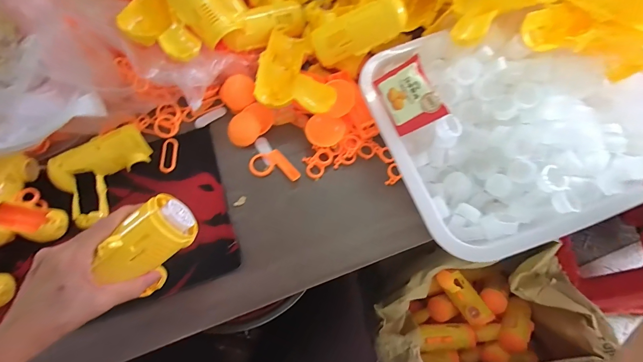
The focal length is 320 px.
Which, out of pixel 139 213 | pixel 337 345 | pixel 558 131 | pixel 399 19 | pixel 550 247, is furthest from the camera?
pixel 550 247

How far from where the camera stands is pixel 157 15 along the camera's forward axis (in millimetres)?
463

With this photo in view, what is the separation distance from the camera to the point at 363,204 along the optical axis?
45.7 centimetres

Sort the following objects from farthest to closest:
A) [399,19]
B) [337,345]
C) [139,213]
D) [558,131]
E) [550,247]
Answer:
[550,247]
[337,345]
[399,19]
[558,131]
[139,213]

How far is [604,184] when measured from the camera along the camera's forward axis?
37.5 centimetres

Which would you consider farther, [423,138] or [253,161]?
[253,161]

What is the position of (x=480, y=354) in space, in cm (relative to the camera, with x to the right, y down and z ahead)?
(38.4, 42.0, 78.3)

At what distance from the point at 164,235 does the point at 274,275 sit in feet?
0.519

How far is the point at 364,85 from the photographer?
0.420 metres

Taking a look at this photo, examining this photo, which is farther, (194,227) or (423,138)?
(423,138)

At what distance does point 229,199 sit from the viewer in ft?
1.507

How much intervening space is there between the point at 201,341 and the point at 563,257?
1.035m

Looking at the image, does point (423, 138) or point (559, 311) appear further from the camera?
point (559, 311)

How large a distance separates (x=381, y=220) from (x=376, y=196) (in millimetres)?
35

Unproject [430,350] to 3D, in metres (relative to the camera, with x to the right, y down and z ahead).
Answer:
(0.260, 0.403, 0.771)

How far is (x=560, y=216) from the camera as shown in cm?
36.8

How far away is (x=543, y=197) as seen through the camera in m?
0.374

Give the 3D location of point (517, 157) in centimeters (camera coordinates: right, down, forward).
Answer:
(23.0, -2.7, 38.1)

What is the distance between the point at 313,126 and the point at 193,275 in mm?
260

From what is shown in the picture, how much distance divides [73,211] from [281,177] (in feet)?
0.926

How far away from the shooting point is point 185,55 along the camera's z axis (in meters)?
0.440

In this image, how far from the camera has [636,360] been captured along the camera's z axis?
0.274 meters

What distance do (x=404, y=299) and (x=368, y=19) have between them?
1.735ft
